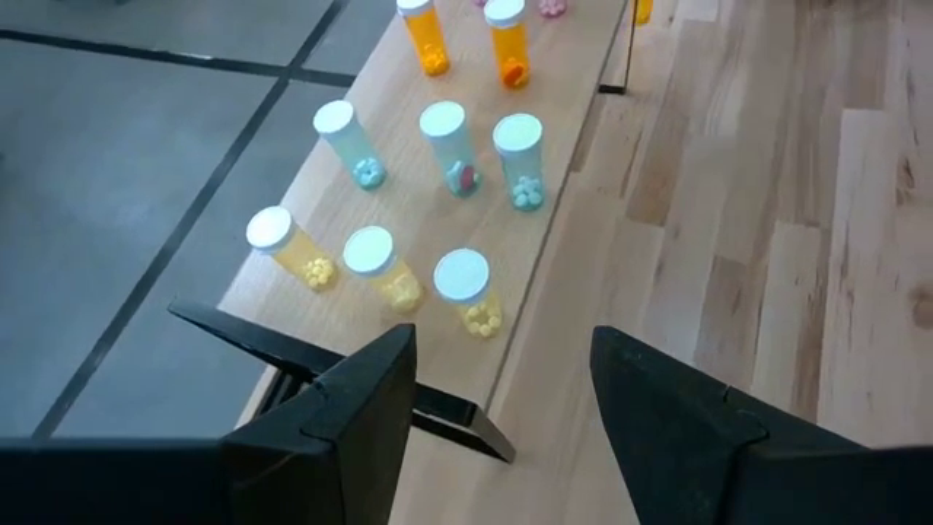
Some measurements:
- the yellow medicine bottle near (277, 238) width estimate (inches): 0.9
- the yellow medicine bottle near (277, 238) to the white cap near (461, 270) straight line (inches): 4.2
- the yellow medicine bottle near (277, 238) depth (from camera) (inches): 10.0
